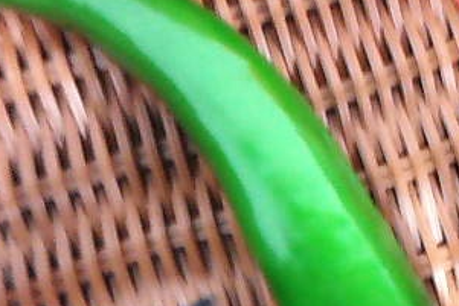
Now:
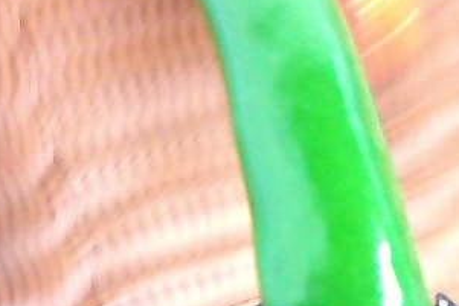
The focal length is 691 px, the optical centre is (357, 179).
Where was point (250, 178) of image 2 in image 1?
moved
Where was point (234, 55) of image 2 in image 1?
moved
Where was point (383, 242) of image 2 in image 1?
moved
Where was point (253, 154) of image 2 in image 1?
moved
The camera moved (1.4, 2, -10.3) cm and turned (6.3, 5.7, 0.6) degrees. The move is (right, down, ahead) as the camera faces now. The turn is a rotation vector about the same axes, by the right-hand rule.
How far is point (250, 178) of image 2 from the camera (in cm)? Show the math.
In image 1: it moved, so can't triangulate
Estimated depth ~ 10.8 cm
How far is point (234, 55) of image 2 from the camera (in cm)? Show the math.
In image 1: it moved, so can't triangulate
Estimated depth ~ 10.8 cm
